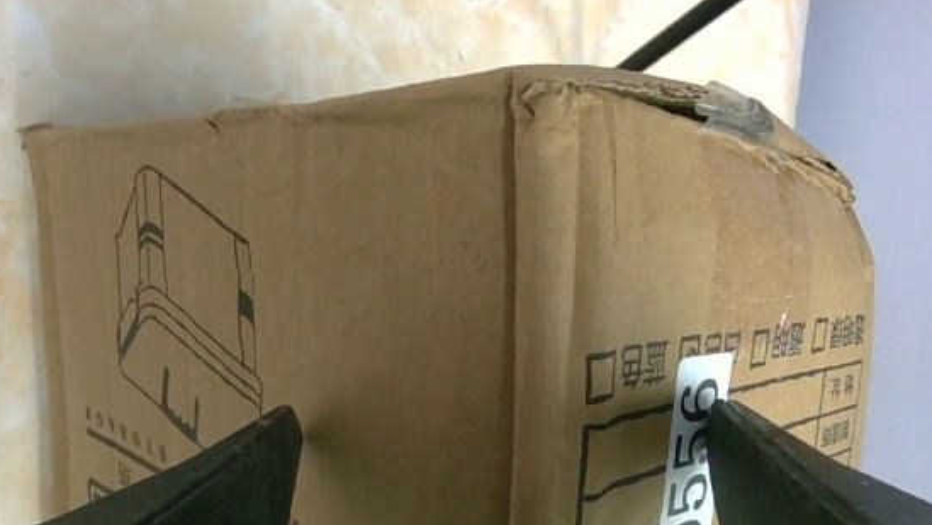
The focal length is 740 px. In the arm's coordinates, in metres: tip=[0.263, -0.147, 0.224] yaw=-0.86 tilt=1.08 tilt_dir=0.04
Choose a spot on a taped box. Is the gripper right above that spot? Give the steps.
Taped box: pixel (437, 262)
Going straight down, the gripper lands at: (506, 418)
Error right in the image ≈ -0.024 m
Error up in the image ≈ 0.032 m
Image right, in the arm's axes = (cos(yaw), sin(yaw)) = (cos(-0.86), sin(-0.86)) = (0.652, -0.758)
Image up, in the arm's axes = (-sin(yaw), cos(yaw)) = (0.758, 0.652)
Move = error right × image right + error up × image up = -0.024 × (0.652, -0.758) + 0.032 × (0.758, 0.652) = (0.009, 0.039) m
Target = tip + move = (0.263, -0.147) + (0.009, 0.039) = (0.272, -0.108) m
Length of the move = √(0.009² + 0.039²) = 0.040 m
Lined up (within 0.02 m)? 0.040 ≥ 0.02, so no
